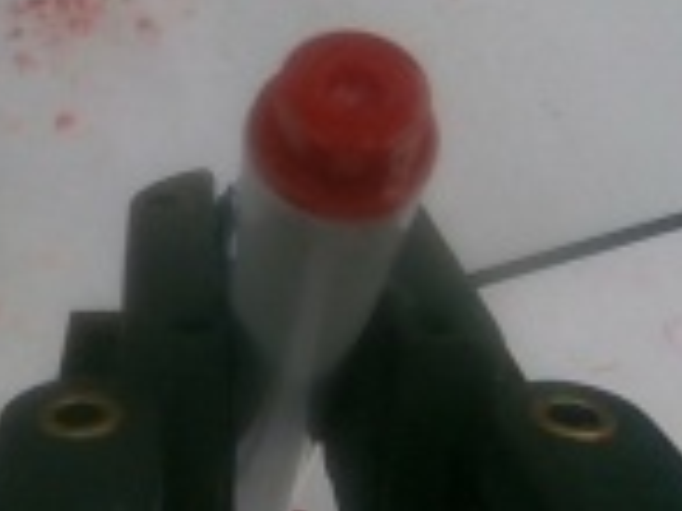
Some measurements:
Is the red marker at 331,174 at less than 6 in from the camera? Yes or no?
Yes.

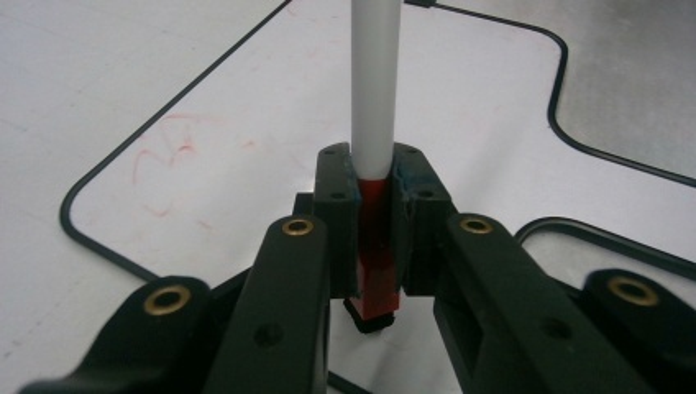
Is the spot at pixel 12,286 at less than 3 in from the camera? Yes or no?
No.

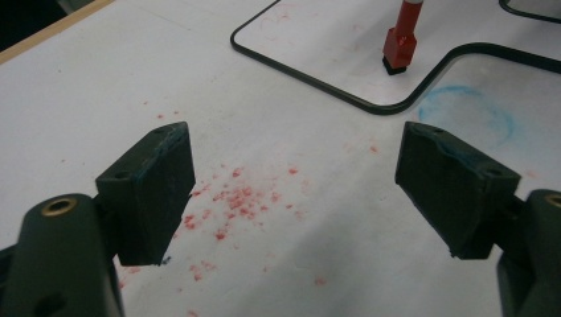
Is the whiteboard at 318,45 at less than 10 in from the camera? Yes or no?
Yes.

